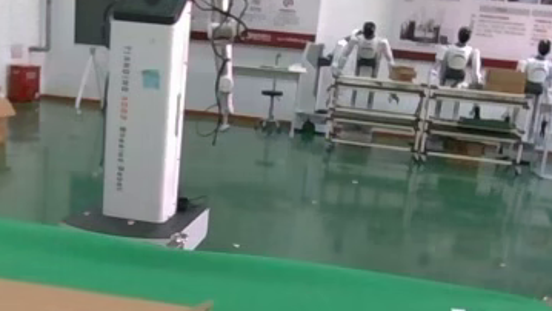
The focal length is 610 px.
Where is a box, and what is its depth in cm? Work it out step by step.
Pixel: (503, 80)
Endpoints: (485, 78), (525, 83)
Span in the image = √((525 − 485)² + (83 − 78)²) = 40 px
Real span ≈ 37.7 cm
Depth = focal length × real span ÷ span in the image = 610 × 37.7 ÷ 40 = 574.9 cm
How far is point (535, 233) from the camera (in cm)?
404.4
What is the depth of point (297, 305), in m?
0.70
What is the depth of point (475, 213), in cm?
437.3
